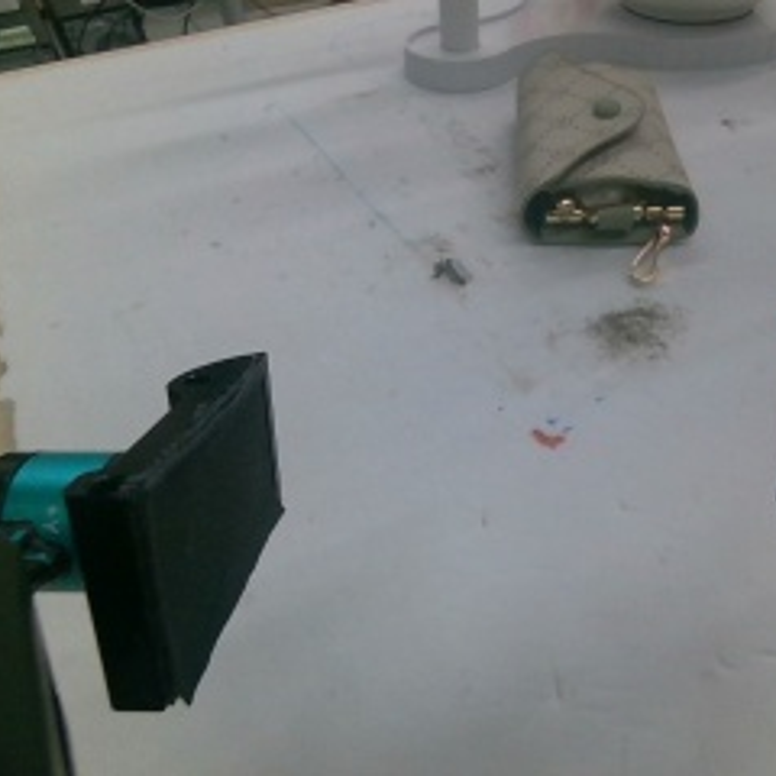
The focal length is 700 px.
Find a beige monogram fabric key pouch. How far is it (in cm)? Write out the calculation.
Location: (603, 189)
Endpoints: (518, 169), (683, 169)
Size in the image = 683 - 518 = 165 px
Physical size ≈ 5.9 cm
Depth = focal length · physical size / size in the image = 700 · 5.9 / 165 = 25.0 cm
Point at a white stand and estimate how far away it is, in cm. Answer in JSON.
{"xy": [467, 56], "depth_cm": 35.0}
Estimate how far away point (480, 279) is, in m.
0.24
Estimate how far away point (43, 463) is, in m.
0.08
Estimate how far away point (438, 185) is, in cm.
28.8
